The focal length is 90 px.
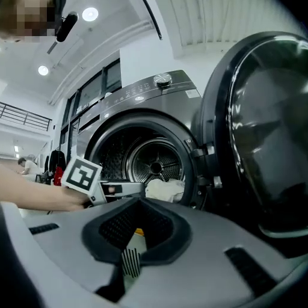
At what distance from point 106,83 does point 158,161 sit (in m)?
3.42

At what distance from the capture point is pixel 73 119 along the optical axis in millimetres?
2305

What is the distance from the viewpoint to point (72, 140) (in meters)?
2.32

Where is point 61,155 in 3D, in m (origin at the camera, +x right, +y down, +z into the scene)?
(-2.926, 0.078, 2.003)

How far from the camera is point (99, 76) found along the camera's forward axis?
255.3 centimetres

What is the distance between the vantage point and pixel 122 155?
0.74 m

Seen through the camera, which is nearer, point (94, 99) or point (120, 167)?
point (120, 167)

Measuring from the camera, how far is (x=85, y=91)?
8.764 ft

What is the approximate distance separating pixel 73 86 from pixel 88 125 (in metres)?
4.94

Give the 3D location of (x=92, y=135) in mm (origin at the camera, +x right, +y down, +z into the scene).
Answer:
(-260, -79, 325)

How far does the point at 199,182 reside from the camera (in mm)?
205

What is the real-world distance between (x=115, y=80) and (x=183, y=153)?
3.39 m

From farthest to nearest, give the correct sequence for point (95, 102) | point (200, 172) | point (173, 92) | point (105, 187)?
point (95, 102)
point (173, 92)
point (200, 172)
point (105, 187)

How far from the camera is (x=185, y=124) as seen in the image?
0.24 metres

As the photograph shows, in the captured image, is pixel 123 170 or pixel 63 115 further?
pixel 63 115

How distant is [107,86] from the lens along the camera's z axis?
2345mm

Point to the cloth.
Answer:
(164, 190)

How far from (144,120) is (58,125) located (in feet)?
15.54
